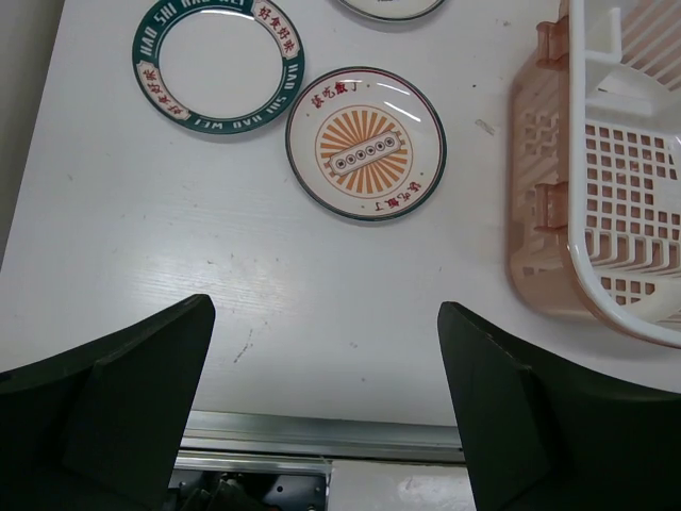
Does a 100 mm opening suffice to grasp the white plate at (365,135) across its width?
no

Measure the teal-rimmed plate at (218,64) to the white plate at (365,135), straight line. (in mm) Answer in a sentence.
A straight line from the teal-rimmed plate at (218,64) to the white plate at (365,135) would be 200 mm long.

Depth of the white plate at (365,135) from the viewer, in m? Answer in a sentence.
The camera is separated from the white plate at (365,135) by 0.528 m.

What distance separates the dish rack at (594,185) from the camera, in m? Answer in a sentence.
The dish rack at (594,185) sits 0.555 m from the camera.

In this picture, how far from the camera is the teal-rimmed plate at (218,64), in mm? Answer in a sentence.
The teal-rimmed plate at (218,64) has a depth from the camera of 508 mm.

